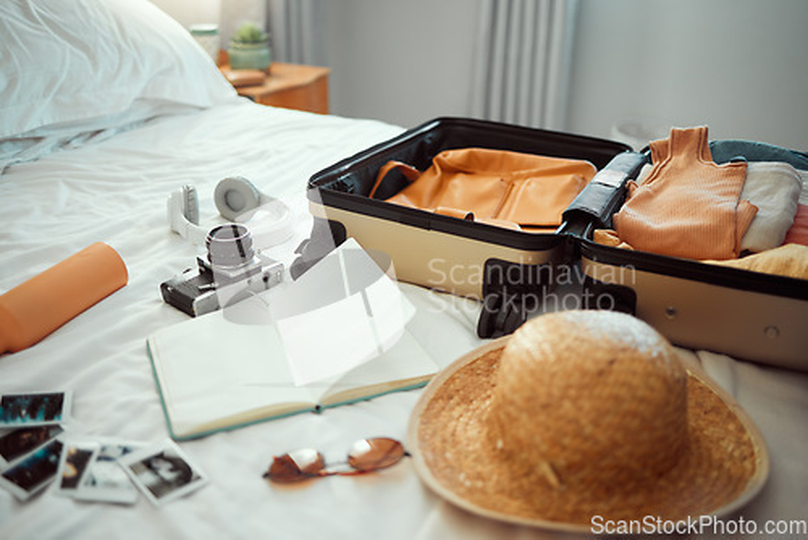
Operator: Longest visible extent of the sunglasses lens at [296, 466]? Reply in plain English.
Robot: Roughly 0.055 meters.
Operator: Measure longest side of the open notebook. Reply in plain English.
Robot: Maybe 0.286 meters.
Operator: Estimate the distance from the camera to the sunglasses. Reply in plain English.
Robot: Roughly 0.899 meters from the viewpoint.
Operator: Which of the sunglasses and the straw sun hat is the physically bigger object? Reply in plain English.
Robot: It'd be the straw sun hat.
